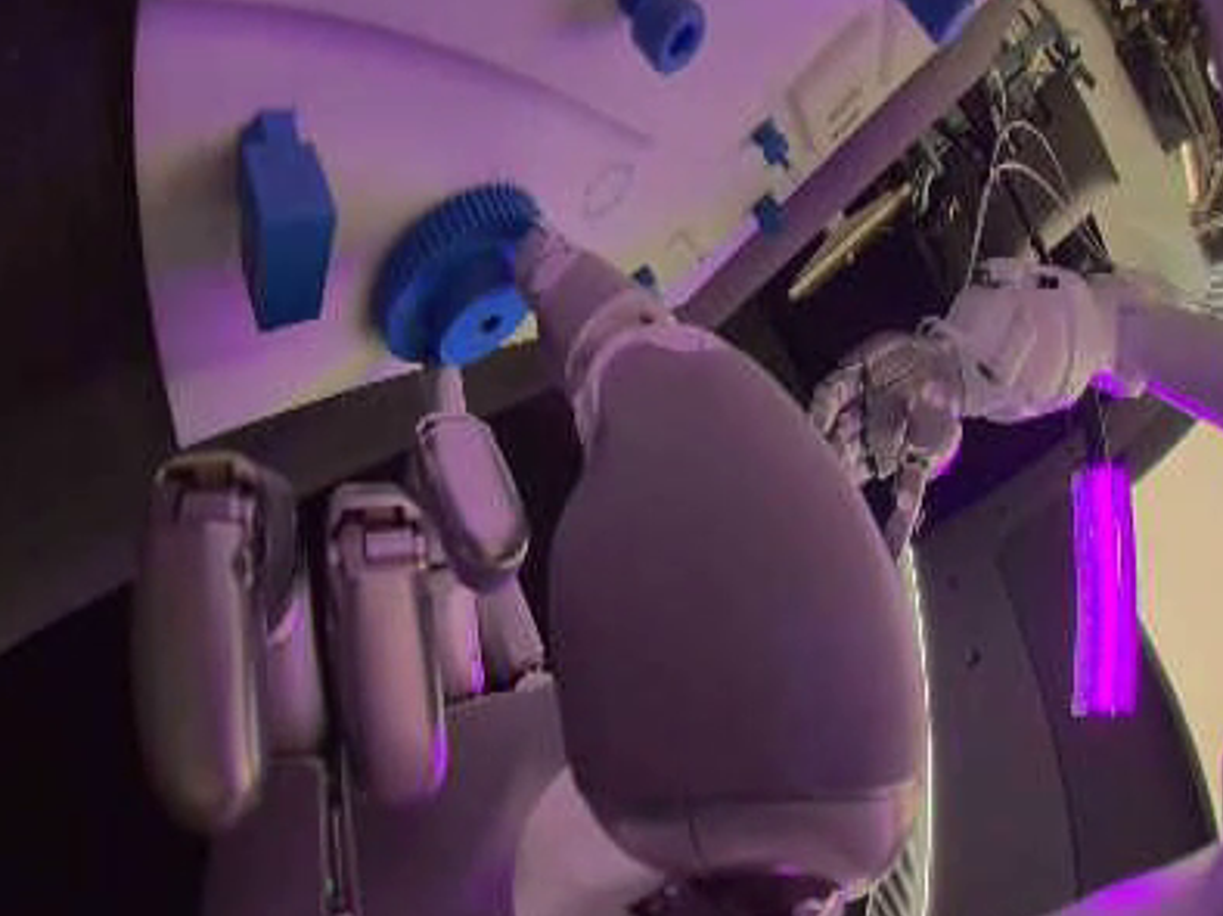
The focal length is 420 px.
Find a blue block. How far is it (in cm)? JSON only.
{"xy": [290, 215], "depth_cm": 5.2}
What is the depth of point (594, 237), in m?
0.174
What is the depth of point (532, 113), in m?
0.092
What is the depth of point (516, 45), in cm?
6.8
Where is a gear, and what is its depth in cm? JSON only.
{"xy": [457, 277], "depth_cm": 11.3}
